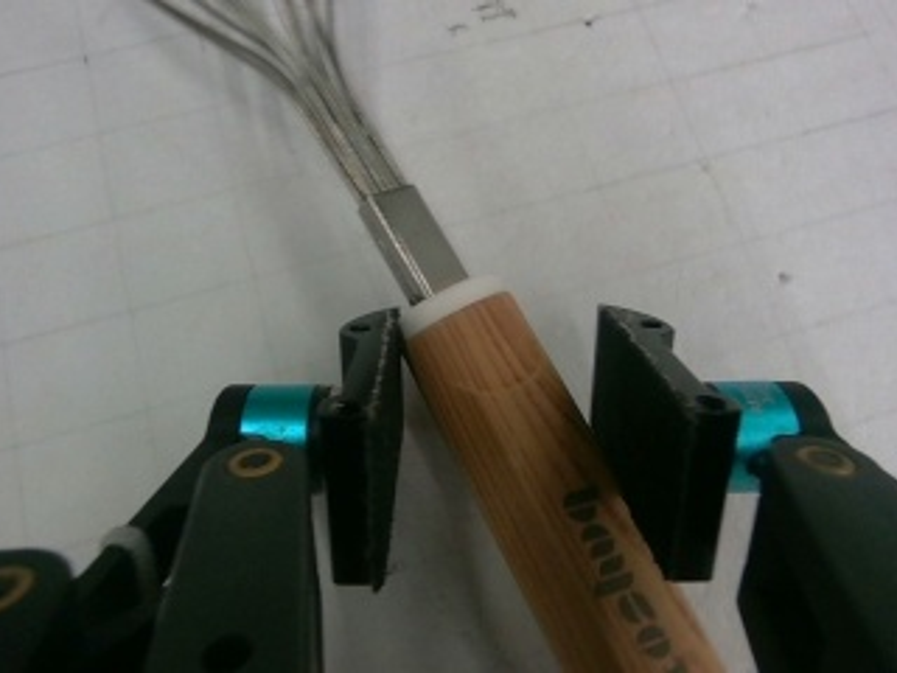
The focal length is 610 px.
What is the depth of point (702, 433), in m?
0.066
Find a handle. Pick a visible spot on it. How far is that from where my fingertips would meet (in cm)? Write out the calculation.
Where the fingertips would meet: at (484, 371), depth ≈ 11.2 cm
Handle: at (618, 621), depth ≈ 7.6 cm
Forward = object depth - fingertip depth = 7.6 - 11.2 = -3.6 cm
Right of the fingertips ≈ 1.4 cm
Down from the fingertips ≈ 2.9 cm
Total distance = √(forward² + right² + down²) = √((-3.6)² + 1.4² + 2.9²) = 4.8 cm
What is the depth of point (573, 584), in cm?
7.8
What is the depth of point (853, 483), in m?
0.061
